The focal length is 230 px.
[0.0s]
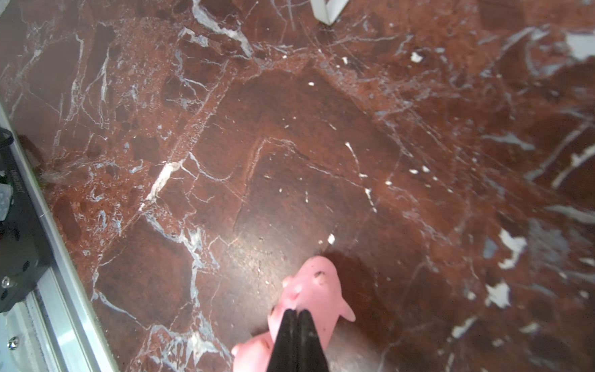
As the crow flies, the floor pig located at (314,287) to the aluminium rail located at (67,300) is 9 inches.
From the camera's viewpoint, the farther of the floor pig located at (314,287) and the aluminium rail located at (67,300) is the aluminium rail.
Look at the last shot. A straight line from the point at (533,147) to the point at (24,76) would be 19 inches long.
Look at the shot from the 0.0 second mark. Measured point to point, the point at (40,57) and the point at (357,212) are 16 inches apart.
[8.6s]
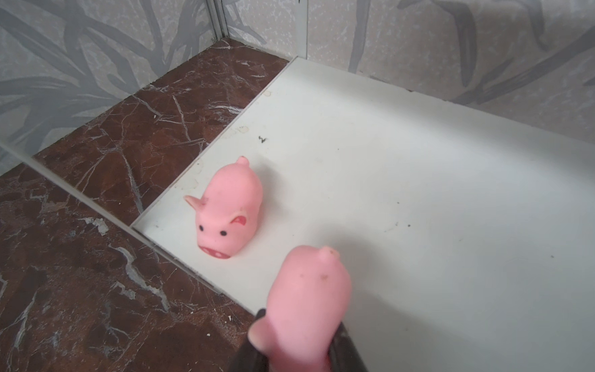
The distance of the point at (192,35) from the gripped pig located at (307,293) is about 28 inches.
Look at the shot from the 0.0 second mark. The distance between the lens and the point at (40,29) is 11 inches.
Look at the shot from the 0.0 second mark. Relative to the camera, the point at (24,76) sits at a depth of 11 inches.
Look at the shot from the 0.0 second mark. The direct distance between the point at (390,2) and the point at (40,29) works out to 16 inches.
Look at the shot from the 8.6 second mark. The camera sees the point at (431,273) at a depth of 5 inches.
